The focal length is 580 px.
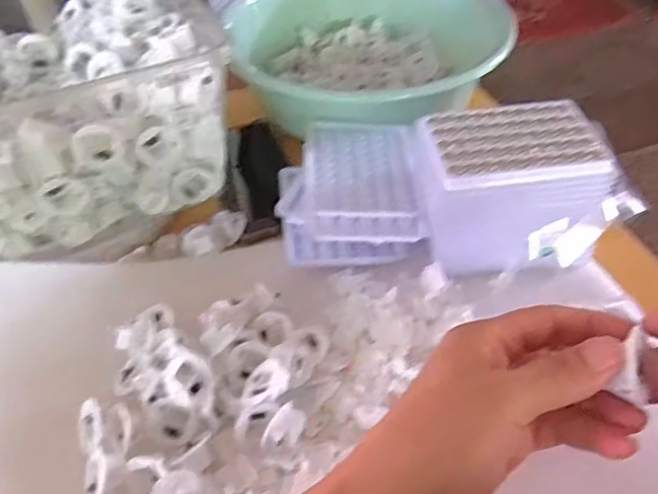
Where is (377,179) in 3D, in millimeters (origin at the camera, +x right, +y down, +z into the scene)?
(42, -58, 496)

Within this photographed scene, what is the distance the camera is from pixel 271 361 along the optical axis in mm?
374

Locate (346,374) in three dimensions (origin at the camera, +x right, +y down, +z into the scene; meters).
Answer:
(0.012, 0.086, 0.385)

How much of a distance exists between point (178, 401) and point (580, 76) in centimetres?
222.1

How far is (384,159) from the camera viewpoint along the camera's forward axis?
518 mm

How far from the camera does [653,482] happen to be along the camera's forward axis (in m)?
0.320

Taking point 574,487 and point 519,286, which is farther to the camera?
point 519,286

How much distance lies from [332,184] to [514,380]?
11.24 inches

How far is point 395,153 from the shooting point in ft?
1.728

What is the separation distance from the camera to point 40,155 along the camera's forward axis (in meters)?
0.395

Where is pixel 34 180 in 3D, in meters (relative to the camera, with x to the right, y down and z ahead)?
(-0.198, -0.045, 0.405)

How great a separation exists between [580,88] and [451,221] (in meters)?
2.029

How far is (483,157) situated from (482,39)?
29.1 cm

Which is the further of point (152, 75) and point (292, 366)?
point (152, 75)

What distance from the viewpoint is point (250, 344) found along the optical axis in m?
0.397

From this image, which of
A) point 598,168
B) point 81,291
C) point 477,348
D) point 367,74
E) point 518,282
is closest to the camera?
point 477,348

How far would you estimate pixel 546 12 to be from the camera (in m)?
2.179

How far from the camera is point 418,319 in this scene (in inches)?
16.82

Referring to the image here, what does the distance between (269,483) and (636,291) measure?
1.158ft

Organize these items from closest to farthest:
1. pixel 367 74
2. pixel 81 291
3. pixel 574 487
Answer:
1. pixel 574 487
2. pixel 81 291
3. pixel 367 74

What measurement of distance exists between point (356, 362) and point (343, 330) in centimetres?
3.6

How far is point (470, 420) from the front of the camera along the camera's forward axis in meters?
0.222

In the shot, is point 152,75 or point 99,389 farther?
point 99,389
